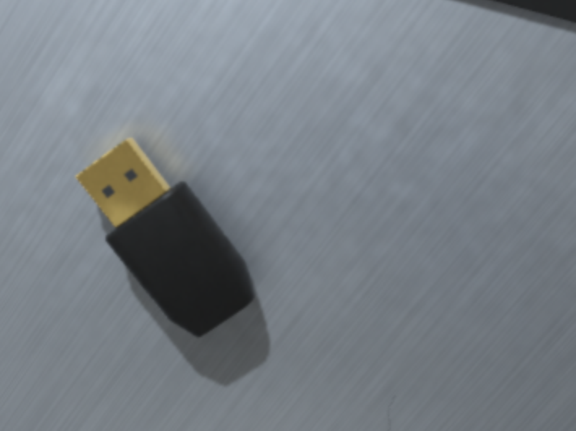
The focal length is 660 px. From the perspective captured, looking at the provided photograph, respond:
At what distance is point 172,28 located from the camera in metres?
0.122

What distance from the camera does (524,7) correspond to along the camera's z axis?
0.389ft

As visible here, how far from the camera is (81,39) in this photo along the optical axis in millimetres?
123

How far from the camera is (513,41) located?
12.1 centimetres

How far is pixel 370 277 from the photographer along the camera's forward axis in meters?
0.132

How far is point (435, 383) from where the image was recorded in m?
0.137
